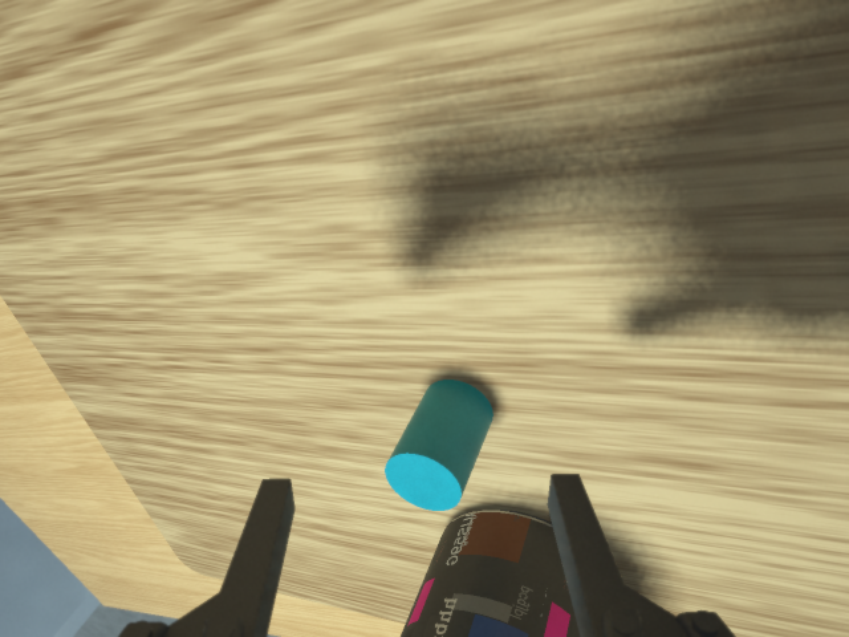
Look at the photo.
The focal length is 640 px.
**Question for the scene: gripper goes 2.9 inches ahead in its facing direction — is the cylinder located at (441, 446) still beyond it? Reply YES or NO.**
NO

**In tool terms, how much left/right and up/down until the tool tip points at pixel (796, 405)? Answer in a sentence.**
For a straight-on approach to pixel (796, 405), shift the end effector 4.3 inches to the right and 0.0 inches up.

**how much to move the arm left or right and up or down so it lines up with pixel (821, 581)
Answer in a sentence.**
Centering the claw on pixel (821, 581) means moving it 5.5 inches to the right and 2.9 inches down.

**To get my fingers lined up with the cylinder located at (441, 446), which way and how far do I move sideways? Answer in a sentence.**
Laterally, the cylinder located at (441, 446) lies away from the gripper tips by 0.3 inches to the right.

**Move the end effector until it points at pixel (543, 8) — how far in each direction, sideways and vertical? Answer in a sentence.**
The alignment correction needed for pixel (543, 8) in the gripper's frame is 1.2 inches to the right and 4.1 inches up.

